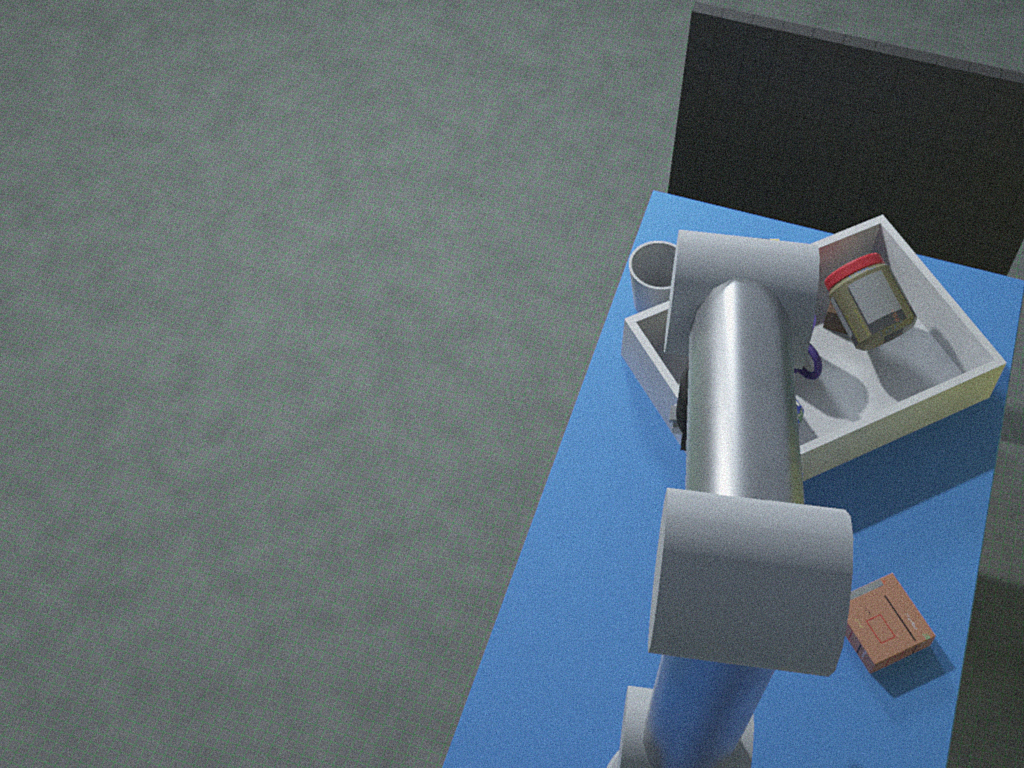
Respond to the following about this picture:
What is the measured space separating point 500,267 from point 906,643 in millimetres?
1320

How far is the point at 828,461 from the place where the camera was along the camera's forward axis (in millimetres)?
1689

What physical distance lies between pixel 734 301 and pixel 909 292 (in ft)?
2.501

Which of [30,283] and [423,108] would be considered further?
[423,108]

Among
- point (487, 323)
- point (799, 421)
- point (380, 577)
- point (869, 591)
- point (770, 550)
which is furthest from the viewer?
point (487, 323)

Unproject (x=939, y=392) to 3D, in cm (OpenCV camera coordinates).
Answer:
(50.6, 1.0, 168.2)

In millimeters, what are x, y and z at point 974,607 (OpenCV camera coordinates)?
(746, 360, 2292)

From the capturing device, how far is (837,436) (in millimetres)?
1648

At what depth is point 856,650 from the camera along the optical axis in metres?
1.573

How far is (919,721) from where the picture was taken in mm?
1533

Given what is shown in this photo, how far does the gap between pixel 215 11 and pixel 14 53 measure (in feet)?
1.415

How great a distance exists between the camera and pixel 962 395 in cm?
172.3

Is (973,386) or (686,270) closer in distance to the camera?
(686,270)

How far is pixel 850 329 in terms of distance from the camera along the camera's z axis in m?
1.738

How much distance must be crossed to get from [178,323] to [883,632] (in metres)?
1.516

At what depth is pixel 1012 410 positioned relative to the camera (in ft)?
8.218

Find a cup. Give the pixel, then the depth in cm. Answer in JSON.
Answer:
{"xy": [651, 272], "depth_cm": 184.3}

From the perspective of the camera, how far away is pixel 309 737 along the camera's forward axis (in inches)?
85.48
